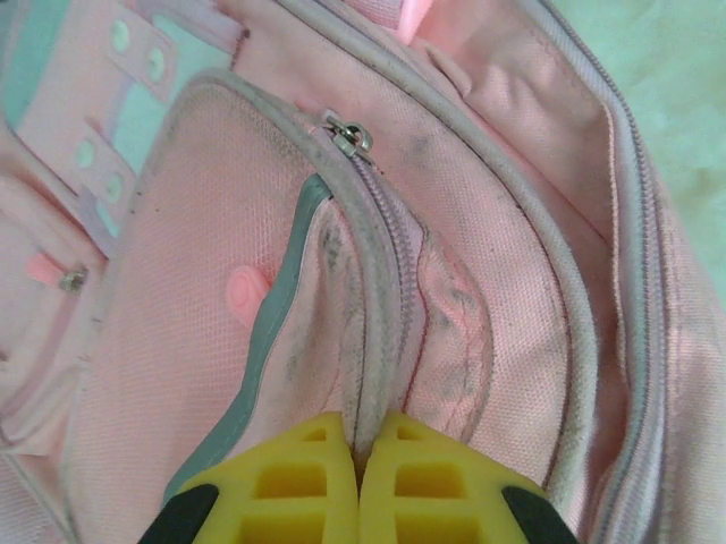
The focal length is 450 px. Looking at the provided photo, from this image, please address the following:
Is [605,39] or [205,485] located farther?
[605,39]

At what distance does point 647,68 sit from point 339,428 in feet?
0.696

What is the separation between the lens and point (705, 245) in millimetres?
190

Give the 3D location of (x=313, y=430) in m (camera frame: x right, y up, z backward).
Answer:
(-0.008, -0.029, -0.083)

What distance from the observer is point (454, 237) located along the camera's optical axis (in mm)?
112

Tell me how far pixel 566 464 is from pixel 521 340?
2.9 centimetres

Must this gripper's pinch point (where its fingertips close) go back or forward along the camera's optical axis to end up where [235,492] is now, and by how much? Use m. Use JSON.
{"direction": "back", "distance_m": 0.031}

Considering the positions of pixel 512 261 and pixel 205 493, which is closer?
pixel 205 493

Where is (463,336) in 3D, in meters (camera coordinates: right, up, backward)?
(0.024, -0.014, -0.101)

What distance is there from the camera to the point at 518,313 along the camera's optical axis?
103 mm

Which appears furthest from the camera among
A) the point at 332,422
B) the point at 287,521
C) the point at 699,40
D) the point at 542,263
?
the point at 699,40

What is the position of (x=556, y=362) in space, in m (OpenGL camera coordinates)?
(0.046, -0.020, -0.101)

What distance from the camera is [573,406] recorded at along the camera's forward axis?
10.0 cm

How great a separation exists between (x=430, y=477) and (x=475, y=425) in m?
0.031

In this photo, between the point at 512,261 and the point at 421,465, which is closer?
the point at 421,465

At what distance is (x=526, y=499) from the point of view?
0.201 feet

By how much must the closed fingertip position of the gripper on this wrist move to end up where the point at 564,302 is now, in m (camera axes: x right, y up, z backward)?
(0.049, 0.028, -0.012)

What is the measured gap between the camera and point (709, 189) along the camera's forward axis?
0.620 ft

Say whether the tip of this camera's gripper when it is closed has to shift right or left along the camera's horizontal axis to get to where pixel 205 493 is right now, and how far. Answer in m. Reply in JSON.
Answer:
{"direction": "left", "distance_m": 0.022}

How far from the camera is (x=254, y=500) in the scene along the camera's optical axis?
0.201ft

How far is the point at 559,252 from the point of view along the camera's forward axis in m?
0.108

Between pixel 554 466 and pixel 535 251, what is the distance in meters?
0.050

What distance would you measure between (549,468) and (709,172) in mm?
165

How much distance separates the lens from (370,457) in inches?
2.86

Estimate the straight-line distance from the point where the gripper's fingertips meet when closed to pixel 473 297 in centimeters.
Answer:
4.1

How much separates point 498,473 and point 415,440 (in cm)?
1.6

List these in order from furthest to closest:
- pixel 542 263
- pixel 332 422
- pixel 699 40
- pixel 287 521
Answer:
pixel 699 40 → pixel 542 263 → pixel 332 422 → pixel 287 521
